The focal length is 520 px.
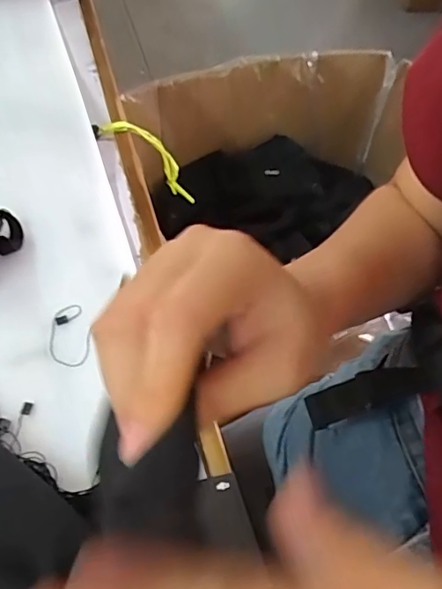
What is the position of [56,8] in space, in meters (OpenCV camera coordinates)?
(-0.220, -0.375, 0.764)

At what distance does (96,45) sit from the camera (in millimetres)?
721

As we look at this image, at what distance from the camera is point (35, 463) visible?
1.223ft

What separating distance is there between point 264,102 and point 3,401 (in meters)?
0.854

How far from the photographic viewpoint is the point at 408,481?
1.001 feet

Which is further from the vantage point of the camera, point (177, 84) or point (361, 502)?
point (177, 84)

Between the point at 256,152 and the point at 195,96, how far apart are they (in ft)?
0.532

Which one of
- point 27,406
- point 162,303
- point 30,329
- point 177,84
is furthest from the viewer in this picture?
point 177,84

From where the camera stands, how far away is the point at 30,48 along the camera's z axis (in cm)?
73.1

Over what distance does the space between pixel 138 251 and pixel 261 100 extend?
667 mm

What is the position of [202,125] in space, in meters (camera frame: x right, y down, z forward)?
(-0.035, -0.313, 1.056)

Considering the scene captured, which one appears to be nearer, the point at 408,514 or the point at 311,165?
the point at 408,514

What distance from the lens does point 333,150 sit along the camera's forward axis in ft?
3.950

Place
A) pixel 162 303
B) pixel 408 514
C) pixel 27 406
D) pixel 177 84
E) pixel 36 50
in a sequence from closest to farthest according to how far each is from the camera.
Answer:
pixel 162 303, pixel 408 514, pixel 27 406, pixel 36 50, pixel 177 84

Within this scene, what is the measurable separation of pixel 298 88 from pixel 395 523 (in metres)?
0.962

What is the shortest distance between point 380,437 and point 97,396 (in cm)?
22.4

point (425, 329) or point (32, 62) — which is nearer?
point (425, 329)

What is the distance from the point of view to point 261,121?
3.637 feet

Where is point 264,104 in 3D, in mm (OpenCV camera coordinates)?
(85, -363, 1090)

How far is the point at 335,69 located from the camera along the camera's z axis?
110.3 cm

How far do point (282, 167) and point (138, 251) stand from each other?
0.610 m

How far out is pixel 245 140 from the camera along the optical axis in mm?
1123

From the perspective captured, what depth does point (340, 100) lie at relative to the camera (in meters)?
1.137
